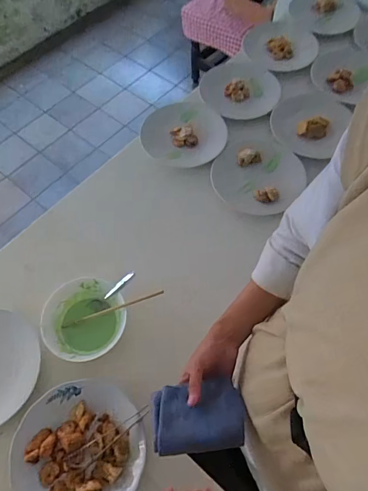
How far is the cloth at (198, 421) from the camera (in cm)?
47.9
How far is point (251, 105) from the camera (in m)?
0.917
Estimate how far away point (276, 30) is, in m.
1.006
